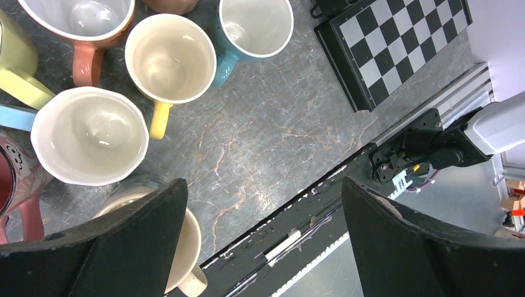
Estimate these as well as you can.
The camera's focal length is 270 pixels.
Q1. If someone wrongly assumed the pink mug at [24, 176] and the tall cream mug at [170, 52] were equally far from the camera, would they overestimate or underestimate how big the tall cream mug at [170, 52] is compared with the pink mug at [24, 176]?
A1. underestimate

Q2. Calling sorted(objects, key=lambda o: o.y) on pixel coordinates with y pointing down, which is first, the light blue handle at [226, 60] or the pink mug at [24, 176]?
A2. the light blue handle

Q3. If the items were numbered upward starting from the bottom of the picture, which of the pink mug at [24, 176] or the light blue handle gets the larger number?
A3. the light blue handle

Q4. If the tall cream mug at [170, 52] were perfectly sharp in this shot, would any blur on the pink mug at [24, 176] come from it being in front of the focus or behind the focus?
A4. in front of the focus

Q5. Does nudging the pink mug at [24, 176] toward the right edge of the picture mean closing in on the light blue handle sideways?
A5. yes

Q6. Suppose a fan blew on the pink mug at [24, 176] from the side that faces away from the centre of the picture. Which way would it get pushed, right or left?
A6. right

